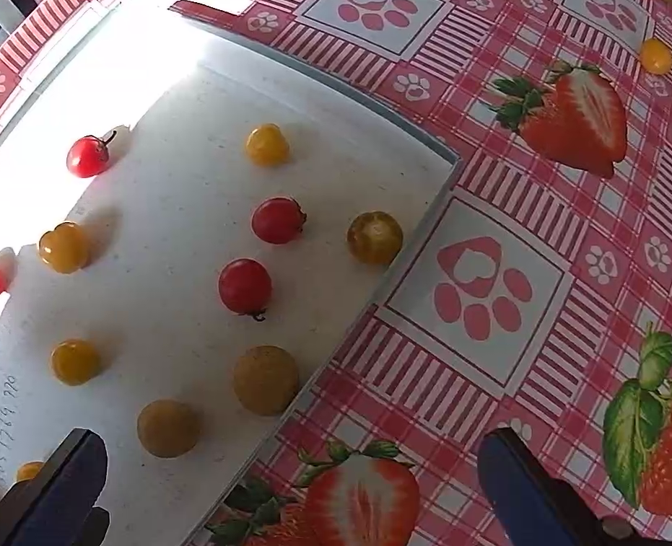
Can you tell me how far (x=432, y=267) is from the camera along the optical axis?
0.190 metres

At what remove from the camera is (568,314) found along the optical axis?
0.598ft

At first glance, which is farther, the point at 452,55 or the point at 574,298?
the point at 452,55

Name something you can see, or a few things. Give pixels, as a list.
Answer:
- tray (418,219)

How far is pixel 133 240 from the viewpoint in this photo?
19.3 cm

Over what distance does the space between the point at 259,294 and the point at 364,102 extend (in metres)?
0.090

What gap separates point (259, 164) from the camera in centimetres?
19.5

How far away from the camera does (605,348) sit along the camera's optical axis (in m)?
0.178

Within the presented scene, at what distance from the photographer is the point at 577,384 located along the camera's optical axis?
0.572ft

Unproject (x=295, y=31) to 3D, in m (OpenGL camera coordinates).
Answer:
(-0.020, 0.139, -0.227)

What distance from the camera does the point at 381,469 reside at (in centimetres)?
16.9

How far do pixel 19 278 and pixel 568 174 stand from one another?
0.942 ft

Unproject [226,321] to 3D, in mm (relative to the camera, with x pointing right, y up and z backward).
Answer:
(-46, -20, -183)

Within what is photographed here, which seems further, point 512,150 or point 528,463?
point 512,150

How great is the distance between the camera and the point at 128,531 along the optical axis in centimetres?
16.1

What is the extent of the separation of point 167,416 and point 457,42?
0.240 metres

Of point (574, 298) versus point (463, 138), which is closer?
point (574, 298)

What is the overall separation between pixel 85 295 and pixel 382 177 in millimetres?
150
